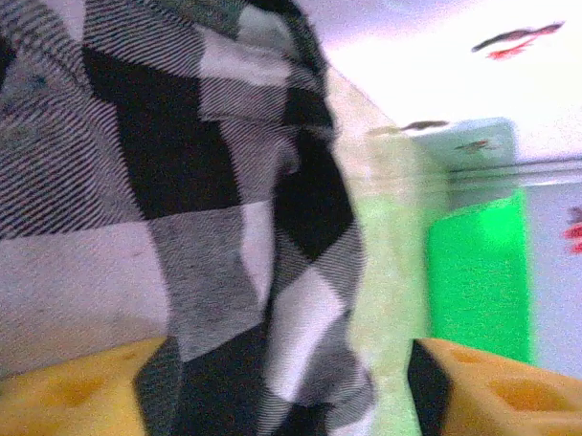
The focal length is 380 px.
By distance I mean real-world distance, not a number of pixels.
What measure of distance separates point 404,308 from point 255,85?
10.62 inches

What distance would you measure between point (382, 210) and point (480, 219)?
0.16 m

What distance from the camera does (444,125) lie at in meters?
0.36

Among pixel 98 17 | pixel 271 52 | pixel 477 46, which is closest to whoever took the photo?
pixel 98 17

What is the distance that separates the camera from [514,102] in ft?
0.99

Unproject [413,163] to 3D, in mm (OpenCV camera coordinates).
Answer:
(128, -58, 394)

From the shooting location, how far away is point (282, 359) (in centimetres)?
14.7

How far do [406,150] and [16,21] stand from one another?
0.34 m

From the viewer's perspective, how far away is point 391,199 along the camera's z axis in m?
0.32

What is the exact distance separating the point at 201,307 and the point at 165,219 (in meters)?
0.03

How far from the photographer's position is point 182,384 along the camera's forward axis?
0.362ft

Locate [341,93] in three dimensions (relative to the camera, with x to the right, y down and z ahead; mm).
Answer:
(31, -78, 234)

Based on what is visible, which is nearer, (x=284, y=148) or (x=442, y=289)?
(x=284, y=148)

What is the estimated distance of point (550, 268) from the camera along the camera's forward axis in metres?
0.58

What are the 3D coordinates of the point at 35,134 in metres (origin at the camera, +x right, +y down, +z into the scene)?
(-0.055, -0.018, 0.081)

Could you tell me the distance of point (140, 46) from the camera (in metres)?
0.10

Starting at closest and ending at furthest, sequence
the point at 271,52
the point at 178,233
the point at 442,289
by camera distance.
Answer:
the point at 178,233
the point at 271,52
the point at 442,289

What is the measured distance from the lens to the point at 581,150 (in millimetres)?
488

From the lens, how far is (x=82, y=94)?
0.295 feet

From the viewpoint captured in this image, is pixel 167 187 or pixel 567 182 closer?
pixel 167 187

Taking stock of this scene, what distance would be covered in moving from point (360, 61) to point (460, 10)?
61 millimetres

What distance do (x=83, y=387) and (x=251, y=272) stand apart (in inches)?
2.80

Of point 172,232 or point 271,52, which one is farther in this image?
point 271,52
